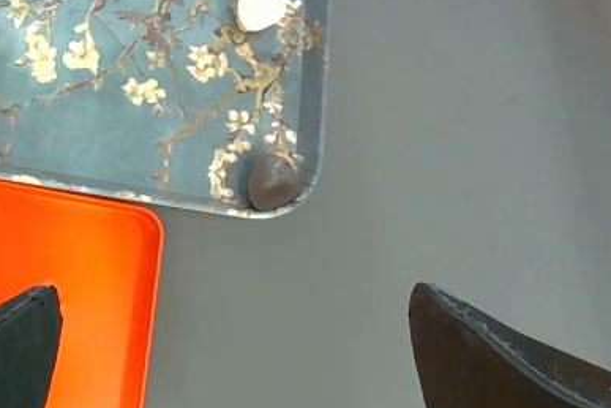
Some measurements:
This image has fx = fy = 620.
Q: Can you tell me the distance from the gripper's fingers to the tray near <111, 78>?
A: 236 mm
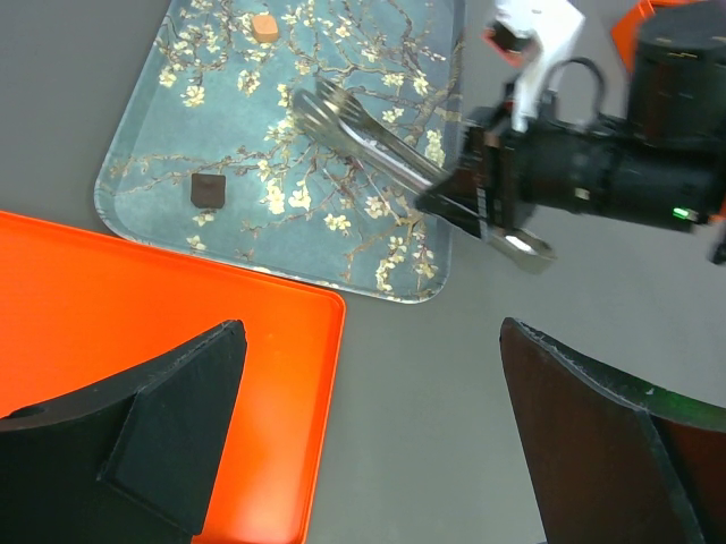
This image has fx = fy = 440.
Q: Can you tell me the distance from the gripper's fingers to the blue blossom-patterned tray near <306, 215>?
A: 270 mm
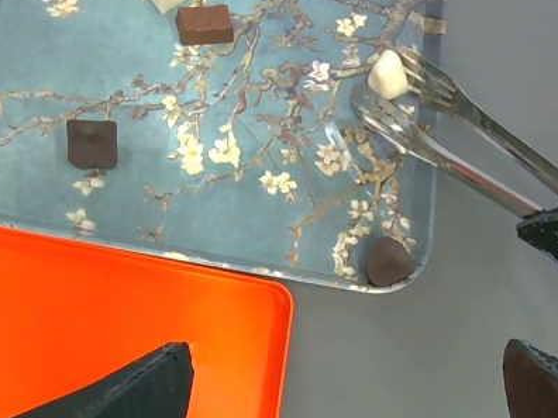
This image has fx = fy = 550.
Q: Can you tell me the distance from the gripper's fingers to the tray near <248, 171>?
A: 243 mm
